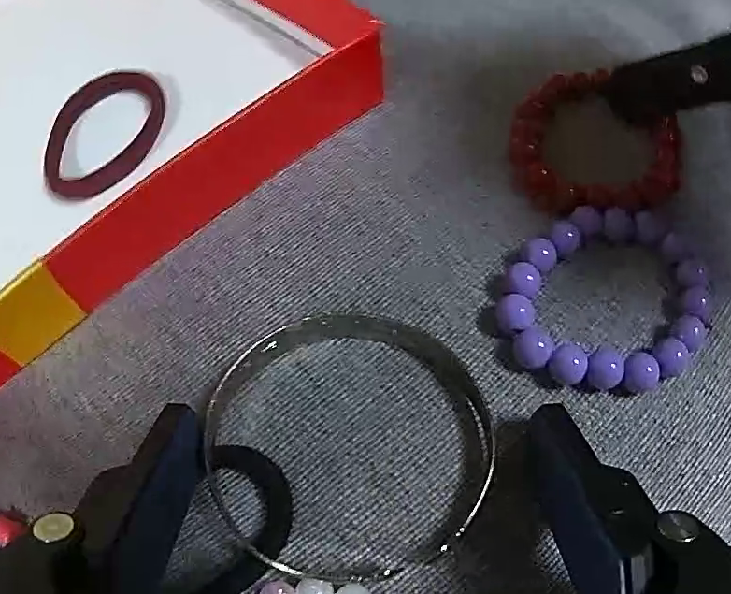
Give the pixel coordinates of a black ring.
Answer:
[267,480]

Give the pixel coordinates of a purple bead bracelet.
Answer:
(604,367)

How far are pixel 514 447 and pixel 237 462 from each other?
2.49 inches

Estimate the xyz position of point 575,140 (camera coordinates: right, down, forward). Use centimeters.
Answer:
(6.8, -5.0, 17.2)

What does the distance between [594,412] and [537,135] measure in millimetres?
89

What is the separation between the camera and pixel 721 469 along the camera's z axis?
0.385 ft

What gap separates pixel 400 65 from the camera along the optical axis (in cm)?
19.7

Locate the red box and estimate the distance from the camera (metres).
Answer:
(212, 203), 0.159 metres

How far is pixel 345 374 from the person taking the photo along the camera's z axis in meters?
0.137

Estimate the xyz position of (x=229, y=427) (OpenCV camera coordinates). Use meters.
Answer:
(-0.032, 0.031, 0.131)

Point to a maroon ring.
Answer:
(62, 176)

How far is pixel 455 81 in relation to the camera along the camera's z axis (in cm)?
19.1

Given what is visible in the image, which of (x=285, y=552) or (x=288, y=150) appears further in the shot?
(x=288, y=150)

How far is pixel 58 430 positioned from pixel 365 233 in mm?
99

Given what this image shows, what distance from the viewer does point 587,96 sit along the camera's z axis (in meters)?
0.183

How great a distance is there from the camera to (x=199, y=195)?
153 mm

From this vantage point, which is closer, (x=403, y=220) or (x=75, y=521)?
(x=75, y=521)

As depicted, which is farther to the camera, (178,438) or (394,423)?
(394,423)

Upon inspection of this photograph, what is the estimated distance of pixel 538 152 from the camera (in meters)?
0.167

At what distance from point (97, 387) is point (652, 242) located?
0.157 meters

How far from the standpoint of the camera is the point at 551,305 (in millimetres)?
143

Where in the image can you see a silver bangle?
(479,417)
